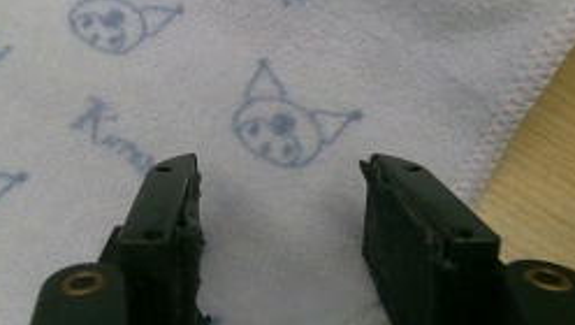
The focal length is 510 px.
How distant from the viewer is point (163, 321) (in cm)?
6.9

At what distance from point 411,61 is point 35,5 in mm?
98

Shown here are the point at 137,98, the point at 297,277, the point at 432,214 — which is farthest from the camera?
the point at 137,98

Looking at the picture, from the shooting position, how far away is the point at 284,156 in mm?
109

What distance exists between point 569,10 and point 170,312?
11.4 centimetres

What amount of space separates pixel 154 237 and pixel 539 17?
0.337ft

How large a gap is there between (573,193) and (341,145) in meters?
0.060

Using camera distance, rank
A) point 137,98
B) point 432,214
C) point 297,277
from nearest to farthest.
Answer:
point 432,214
point 297,277
point 137,98

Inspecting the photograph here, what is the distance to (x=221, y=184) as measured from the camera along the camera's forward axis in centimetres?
10.4

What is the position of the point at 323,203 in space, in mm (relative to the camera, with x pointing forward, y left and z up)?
(101, -7, -8)

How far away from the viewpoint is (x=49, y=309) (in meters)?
0.060

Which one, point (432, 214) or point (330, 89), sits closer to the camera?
point (432, 214)

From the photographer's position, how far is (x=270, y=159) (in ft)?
0.356

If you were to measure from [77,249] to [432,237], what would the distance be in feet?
0.217

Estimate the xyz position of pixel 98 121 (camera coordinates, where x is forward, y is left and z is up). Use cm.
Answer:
(11.4, 4.4, 0.9)

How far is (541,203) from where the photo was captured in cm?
12.6

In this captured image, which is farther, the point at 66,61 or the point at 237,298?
the point at 66,61

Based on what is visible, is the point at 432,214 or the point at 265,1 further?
the point at 265,1

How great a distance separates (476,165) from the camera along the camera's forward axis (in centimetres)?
10.6

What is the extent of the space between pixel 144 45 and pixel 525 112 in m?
0.090

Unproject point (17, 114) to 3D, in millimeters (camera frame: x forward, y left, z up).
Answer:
(114, 64, 11)

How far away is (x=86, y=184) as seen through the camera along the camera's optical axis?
0.343 ft

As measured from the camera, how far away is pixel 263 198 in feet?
0.336
